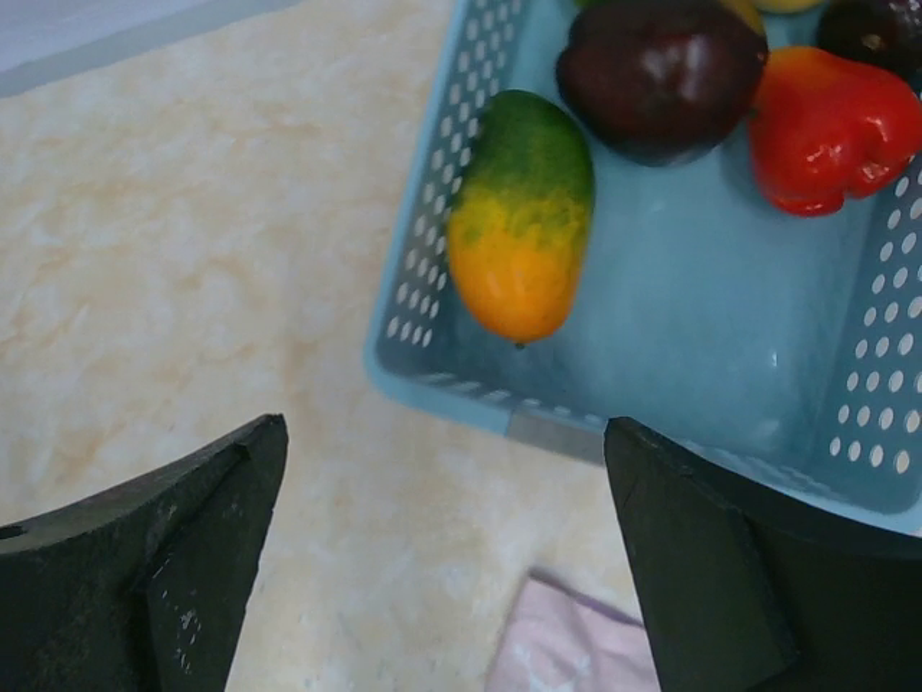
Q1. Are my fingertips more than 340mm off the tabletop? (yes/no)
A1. no

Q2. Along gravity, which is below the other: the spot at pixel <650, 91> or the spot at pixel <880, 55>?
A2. spot at pixel <880, 55>

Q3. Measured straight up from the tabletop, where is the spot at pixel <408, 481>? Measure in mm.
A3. 0

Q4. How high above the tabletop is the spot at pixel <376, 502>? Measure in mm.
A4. 0

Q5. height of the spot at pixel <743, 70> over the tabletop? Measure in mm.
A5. 67

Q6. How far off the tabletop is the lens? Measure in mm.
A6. 298

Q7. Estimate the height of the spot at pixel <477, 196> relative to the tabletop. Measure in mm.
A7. 61

